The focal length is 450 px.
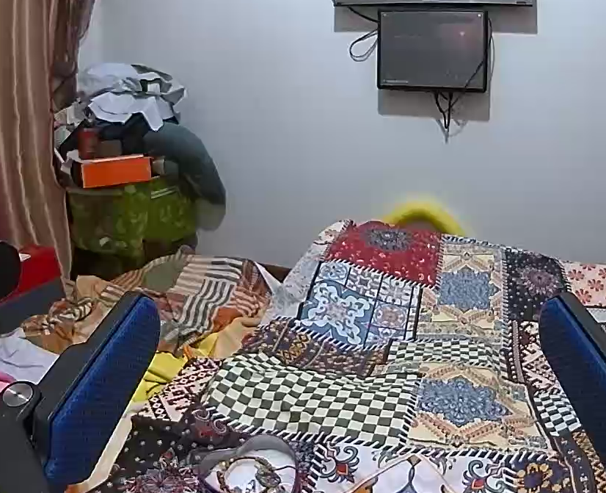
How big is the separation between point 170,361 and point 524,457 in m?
0.552

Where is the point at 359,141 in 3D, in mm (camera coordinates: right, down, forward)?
(214, -400, 1696)

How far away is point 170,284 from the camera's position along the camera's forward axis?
129.6 cm

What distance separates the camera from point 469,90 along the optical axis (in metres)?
1.405

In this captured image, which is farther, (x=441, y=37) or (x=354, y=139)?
(x=354, y=139)

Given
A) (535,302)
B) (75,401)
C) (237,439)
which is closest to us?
(75,401)

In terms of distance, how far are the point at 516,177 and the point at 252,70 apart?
113.7 cm

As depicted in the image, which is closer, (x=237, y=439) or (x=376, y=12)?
(x=237, y=439)

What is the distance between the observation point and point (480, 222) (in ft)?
5.299

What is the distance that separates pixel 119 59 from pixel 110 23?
0.719 ft

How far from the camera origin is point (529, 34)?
4.304ft

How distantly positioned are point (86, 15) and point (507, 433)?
2.430 meters

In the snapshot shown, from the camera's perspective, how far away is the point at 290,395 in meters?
0.545

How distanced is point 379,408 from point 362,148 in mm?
1326

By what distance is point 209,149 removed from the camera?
77.39 inches

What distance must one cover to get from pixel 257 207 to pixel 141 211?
0.508 meters

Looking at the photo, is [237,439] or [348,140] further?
[348,140]

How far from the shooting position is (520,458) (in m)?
0.402

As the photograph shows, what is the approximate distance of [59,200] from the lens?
178.1 cm

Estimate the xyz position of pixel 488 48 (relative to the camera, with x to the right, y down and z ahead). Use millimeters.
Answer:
(626, -659, 1339)

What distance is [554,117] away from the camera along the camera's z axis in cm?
137.3

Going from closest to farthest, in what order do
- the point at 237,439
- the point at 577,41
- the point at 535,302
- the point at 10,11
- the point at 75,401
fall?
the point at 75,401 < the point at 237,439 < the point at 535,302 < the point at 577,41 < the point at 10,11

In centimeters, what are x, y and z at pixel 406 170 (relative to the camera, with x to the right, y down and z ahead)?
(39.0, -28.1, 166.1)
